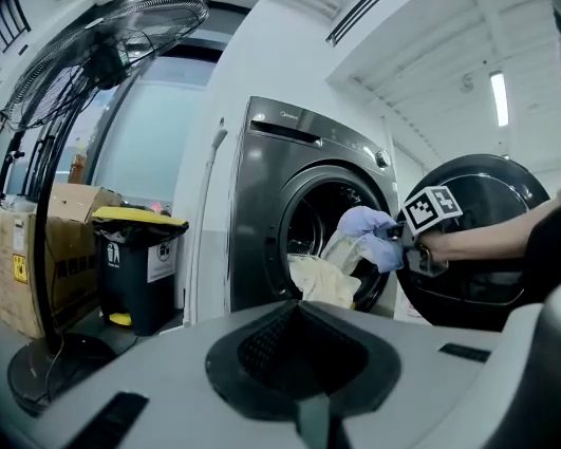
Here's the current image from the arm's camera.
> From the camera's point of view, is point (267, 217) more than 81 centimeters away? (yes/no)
no
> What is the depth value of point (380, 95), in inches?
About 68.1 inches from the camera.
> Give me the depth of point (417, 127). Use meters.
Somewhere near 2.106 meters.
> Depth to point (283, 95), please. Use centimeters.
Approximately 124.2 centimeters.
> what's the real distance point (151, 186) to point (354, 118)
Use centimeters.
226.9 centimeters or so.
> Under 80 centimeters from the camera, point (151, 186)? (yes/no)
no
